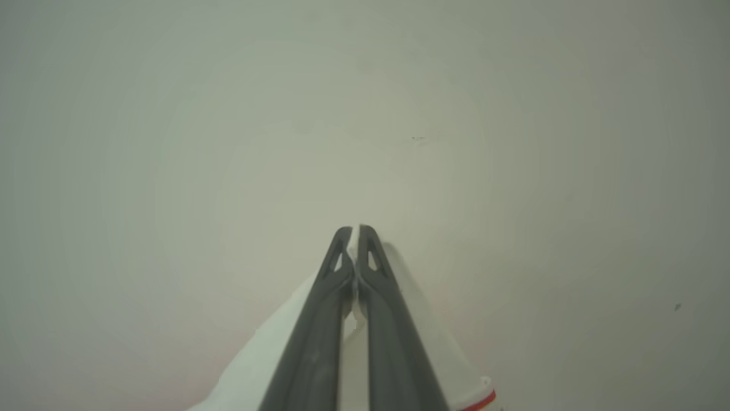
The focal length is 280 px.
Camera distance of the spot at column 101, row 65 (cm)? It's about 27.6 cm away.
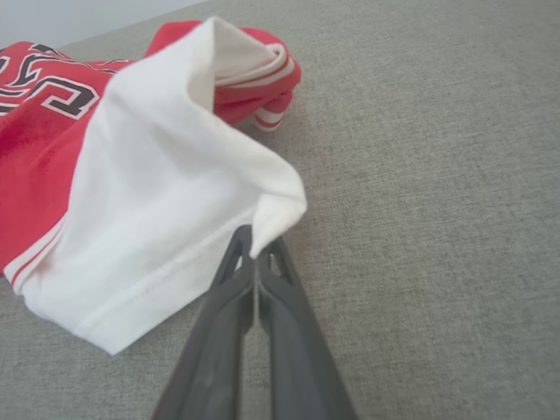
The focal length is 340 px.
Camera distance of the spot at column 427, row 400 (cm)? It's about 10.0 cm away.
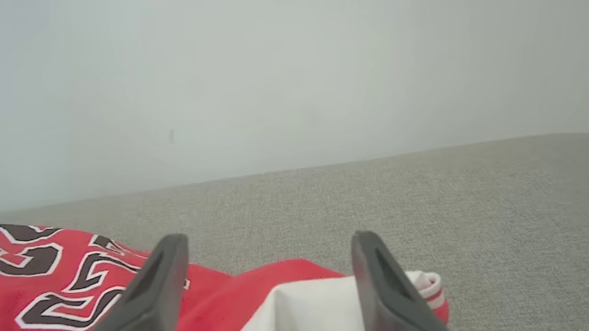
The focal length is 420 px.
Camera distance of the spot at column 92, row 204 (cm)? It's about 39.2 cm away.
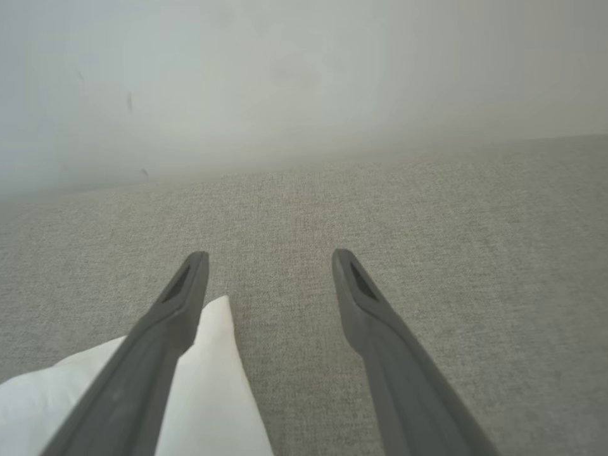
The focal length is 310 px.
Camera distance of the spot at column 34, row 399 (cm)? It's about 11.7 cm away.
